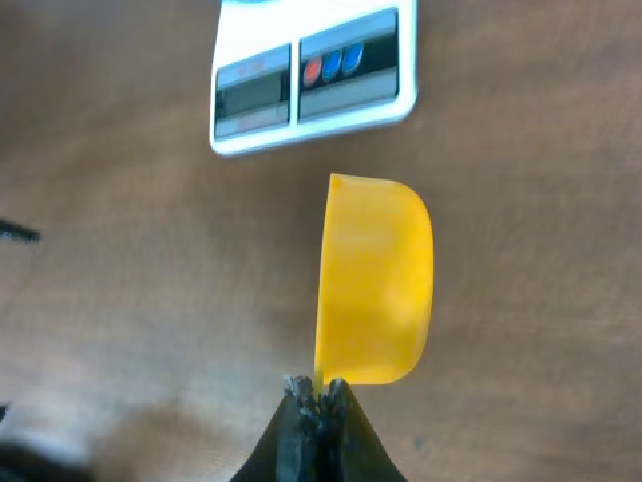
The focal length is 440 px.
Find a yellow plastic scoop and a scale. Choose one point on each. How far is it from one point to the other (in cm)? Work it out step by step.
Yellow plastic scoop: pixel (375, 300), depth ≈ 10.2 cm
Scale: pixel (312, 81), depth ≈ 26.9 cm
Difference in the image plane ≈ 11.4 cm
Depth difference = 26.9 − 10.2 = 16.7 cm
Distance = √(difference in the image plane² + depth difference²) = √(11.4² + 16.7²) = 20.2 cm
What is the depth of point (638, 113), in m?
0.188
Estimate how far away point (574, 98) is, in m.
0.203
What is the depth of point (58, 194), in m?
0.451
